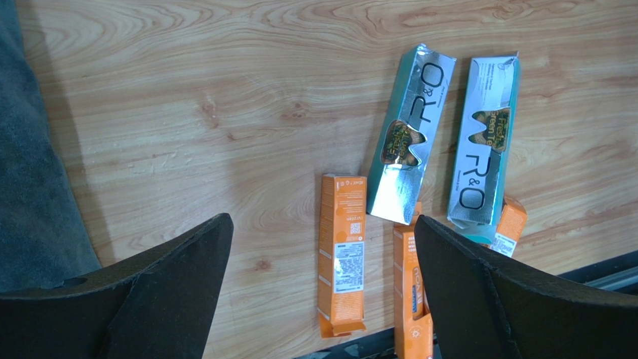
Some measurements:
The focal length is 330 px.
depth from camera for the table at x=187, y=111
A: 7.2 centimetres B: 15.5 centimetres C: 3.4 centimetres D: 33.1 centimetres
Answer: D
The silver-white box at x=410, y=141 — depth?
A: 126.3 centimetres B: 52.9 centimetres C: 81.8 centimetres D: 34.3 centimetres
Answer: D
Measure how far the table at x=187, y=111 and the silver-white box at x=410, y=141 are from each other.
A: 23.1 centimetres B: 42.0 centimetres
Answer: A
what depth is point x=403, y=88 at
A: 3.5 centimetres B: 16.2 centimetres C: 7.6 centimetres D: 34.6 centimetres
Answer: D
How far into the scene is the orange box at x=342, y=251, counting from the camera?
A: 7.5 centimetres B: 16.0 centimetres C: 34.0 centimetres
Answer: C
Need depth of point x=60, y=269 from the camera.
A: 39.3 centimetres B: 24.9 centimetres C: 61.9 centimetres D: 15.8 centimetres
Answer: B
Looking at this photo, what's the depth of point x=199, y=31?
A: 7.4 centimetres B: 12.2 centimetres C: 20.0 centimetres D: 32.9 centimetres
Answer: D
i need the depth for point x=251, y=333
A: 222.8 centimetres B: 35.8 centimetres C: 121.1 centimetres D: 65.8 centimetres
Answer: B
